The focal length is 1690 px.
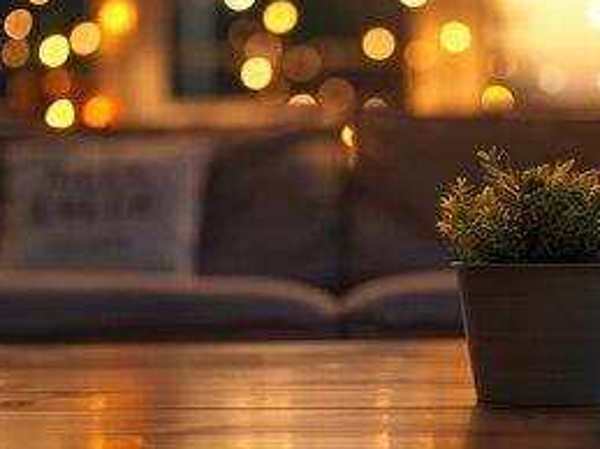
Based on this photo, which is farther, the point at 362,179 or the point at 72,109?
the point at 72,109

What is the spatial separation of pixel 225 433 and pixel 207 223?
2.30m

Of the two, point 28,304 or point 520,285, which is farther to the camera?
point 28,304

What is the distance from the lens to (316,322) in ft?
10.1

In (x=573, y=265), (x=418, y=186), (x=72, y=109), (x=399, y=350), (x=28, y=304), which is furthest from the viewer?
(x=72, y=109)

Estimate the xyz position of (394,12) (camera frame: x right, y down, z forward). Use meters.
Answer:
(0.34, -0.76, 6.07)

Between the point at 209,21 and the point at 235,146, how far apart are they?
2400mm

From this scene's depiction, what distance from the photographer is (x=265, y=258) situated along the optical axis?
3.66 m

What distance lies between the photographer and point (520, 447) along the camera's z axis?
1348mm

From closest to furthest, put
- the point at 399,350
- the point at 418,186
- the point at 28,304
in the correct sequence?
1. the point at 399,350
2. the point at 28,304
3. the point at 418,186

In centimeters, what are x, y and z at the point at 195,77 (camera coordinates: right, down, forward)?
(-38, -54, 615)

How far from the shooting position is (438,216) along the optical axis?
3636 mm

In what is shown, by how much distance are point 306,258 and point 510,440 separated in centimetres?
230

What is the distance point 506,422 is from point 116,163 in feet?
7.54

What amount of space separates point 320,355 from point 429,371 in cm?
22

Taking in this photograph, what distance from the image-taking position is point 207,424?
4.96 feet

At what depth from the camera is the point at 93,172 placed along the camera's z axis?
145 inches

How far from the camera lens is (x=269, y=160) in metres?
3.78

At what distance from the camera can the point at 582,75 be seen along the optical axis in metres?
5.65

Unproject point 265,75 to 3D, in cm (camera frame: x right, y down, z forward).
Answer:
(-13, -55, 615)

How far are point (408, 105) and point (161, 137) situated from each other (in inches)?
90.1

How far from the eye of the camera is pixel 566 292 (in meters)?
1.59
